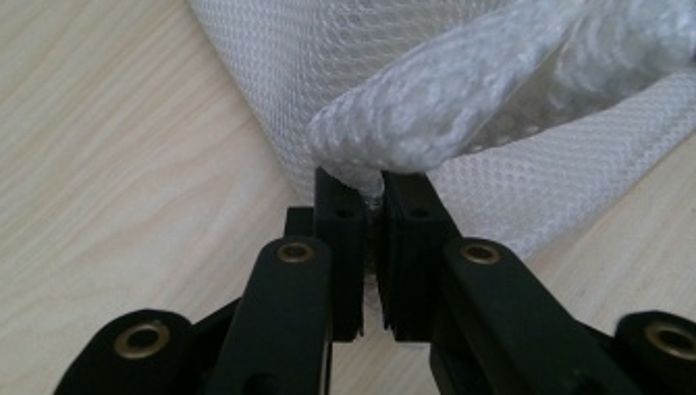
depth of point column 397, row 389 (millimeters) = 152
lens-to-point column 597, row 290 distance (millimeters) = 160
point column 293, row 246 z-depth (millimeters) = 77
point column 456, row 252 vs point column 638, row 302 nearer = point column 456, row 252
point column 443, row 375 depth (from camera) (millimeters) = 77
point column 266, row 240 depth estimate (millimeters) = 169
